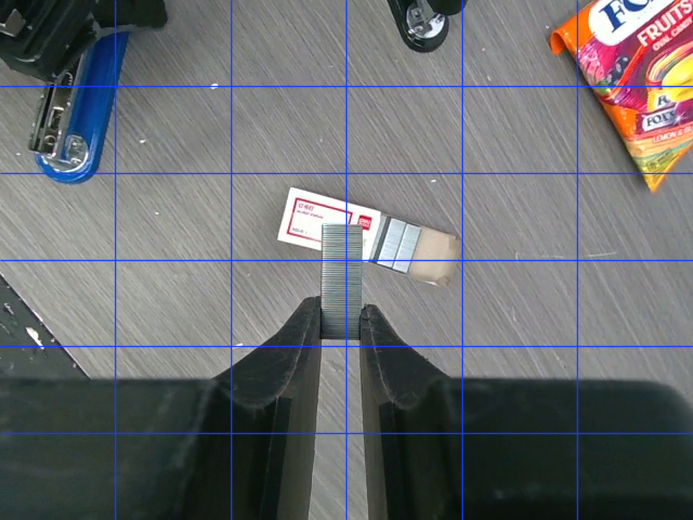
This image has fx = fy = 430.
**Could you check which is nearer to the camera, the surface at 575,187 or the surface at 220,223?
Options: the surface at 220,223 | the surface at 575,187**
the surface at 220,223

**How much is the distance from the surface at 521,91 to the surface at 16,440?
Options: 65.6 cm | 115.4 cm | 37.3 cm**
37.3 cm

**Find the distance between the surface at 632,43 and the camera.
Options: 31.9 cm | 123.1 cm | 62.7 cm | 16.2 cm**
31.9 cm

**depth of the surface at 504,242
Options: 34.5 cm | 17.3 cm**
34.5 cm

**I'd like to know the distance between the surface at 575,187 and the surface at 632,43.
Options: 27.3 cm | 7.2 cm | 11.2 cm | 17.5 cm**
11.2 cm

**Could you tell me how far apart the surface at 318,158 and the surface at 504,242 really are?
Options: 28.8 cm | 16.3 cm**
16.3 cm

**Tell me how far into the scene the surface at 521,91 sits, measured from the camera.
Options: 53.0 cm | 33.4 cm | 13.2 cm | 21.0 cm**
33.4 cm

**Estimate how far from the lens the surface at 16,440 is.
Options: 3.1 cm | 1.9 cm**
3.1 cm

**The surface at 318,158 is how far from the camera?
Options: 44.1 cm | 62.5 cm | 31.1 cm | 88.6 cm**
31.1 cm

